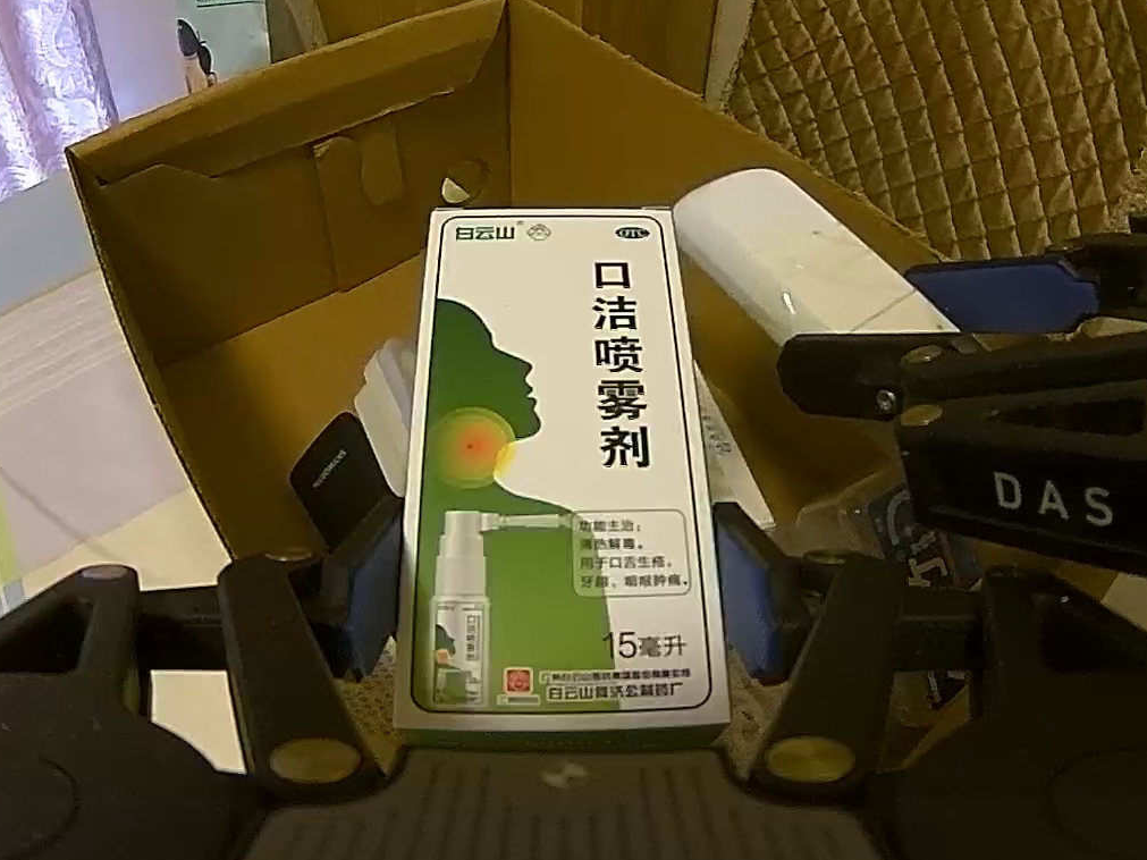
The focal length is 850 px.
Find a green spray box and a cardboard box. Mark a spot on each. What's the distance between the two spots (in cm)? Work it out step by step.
Green spray box: at (561, 593), depth ≈ 13.2 cm
Cardboard box: at (258, 215), depth ≈ 34.7 cm
Difference in the image plane ≈ 15.8 cm
Depth difference = 34.7 - 13.2 = 21.5 cm
Distance = √(difference in the image plane² + depth difference²) = √(15.8² + 21.5²) = 26.7 cm
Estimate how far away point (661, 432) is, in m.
0.150
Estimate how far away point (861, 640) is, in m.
0.078
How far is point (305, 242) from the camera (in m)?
0.372
